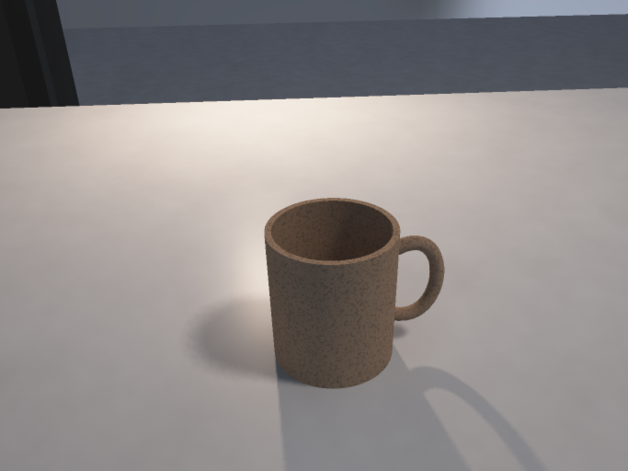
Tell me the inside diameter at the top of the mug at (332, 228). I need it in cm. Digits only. 7.8
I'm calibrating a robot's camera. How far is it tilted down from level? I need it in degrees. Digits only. 30
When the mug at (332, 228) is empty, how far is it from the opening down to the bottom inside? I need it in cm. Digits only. 9.2
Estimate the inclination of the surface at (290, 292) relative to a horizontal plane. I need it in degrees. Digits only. 89
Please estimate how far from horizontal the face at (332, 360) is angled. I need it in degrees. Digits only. 89
